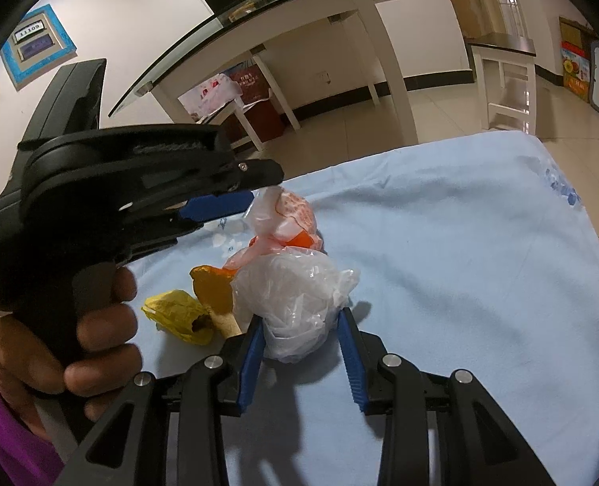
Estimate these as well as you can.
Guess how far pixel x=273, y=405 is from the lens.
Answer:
11.0 cm or so.
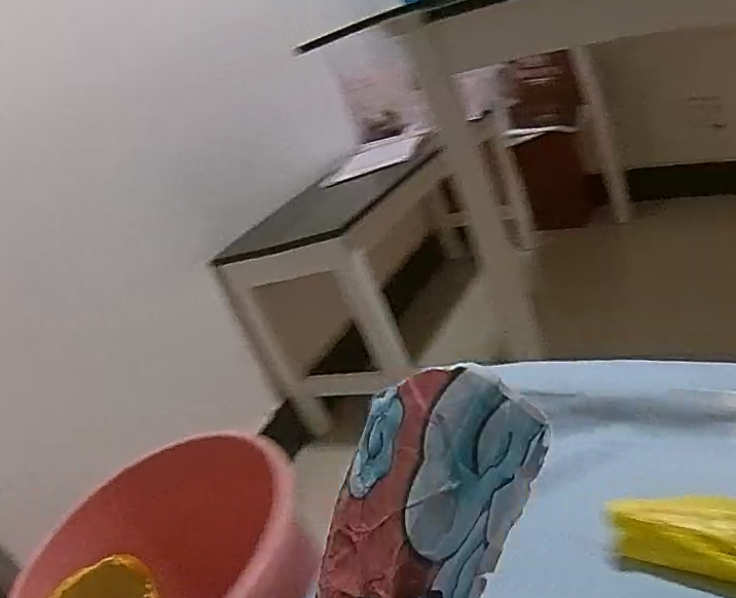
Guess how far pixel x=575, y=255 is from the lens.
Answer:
167.5 cm or so.
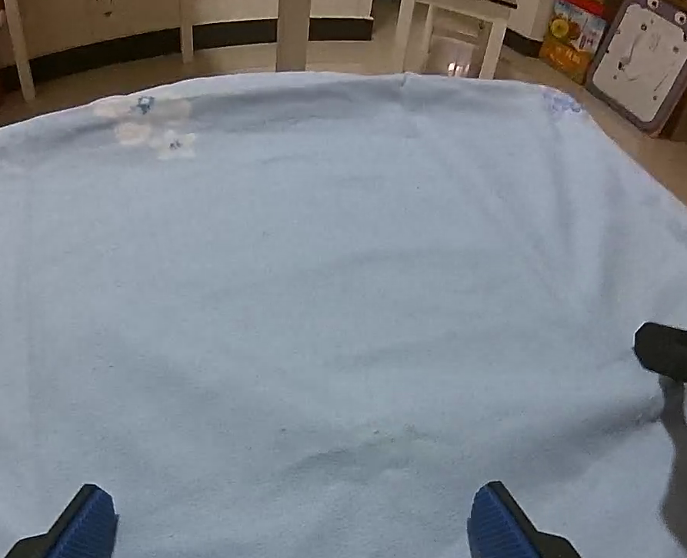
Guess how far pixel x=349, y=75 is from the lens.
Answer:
27.8 cm or so.
